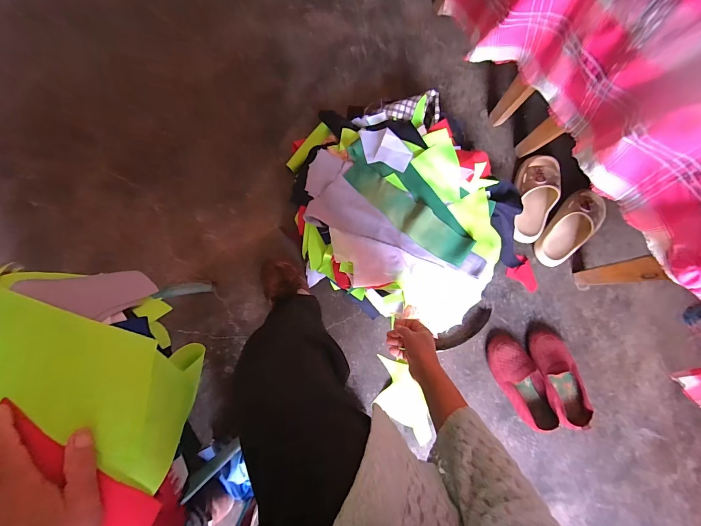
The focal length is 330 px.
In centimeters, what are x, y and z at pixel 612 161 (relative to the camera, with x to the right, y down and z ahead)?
(36.3, -14.1, 45.3)

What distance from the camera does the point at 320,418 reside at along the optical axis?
0.377 m

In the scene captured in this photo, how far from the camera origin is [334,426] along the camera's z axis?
14.87 inches

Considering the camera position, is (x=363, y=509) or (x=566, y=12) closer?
(x=363, y=509)

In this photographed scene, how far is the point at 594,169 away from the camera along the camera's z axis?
475mm

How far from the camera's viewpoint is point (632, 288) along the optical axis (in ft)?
2.634

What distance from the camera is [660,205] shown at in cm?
43.1

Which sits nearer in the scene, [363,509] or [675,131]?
[363,509]

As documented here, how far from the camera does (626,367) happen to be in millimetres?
785

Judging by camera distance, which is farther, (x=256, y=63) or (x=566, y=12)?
(x=256, y=63)

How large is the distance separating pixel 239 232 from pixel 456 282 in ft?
1.722

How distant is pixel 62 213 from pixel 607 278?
4.065ft

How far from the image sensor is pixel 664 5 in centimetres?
35.8

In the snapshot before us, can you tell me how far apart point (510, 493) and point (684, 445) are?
762 millimetres

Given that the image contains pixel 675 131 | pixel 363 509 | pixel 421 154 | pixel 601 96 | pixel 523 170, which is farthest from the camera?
pixel 523 170

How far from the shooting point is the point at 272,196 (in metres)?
0.809

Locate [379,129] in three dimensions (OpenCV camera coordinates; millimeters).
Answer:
(65, -300, 736)

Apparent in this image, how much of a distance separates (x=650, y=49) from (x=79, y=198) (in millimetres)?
1103

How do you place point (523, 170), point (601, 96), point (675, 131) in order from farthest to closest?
1. point (523, 170)
2. point (601, 96)
3. point (675, 131)

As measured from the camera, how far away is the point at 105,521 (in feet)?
0.965

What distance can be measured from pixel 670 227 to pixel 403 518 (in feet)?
1.564

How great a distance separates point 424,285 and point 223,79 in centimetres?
75.5

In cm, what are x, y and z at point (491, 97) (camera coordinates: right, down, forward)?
(37.0, -43.4, 86.0)
